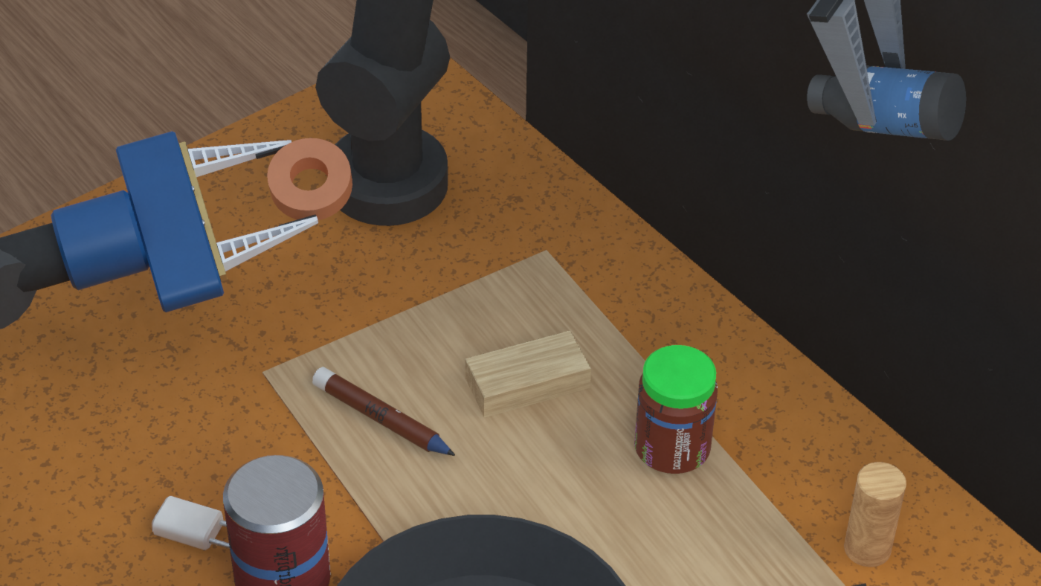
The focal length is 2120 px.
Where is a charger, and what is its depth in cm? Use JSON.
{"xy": [189, 523], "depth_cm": 165.8}
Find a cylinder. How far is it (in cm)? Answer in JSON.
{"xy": [874, 514], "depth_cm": 161.1}
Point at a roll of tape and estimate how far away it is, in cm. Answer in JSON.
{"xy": [305, 159], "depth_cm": 178.2}
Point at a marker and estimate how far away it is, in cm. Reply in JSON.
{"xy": [380, 411], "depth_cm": 174.0}
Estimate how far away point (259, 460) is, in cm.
158.4
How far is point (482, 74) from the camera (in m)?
3.17
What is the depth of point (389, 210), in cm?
190.1
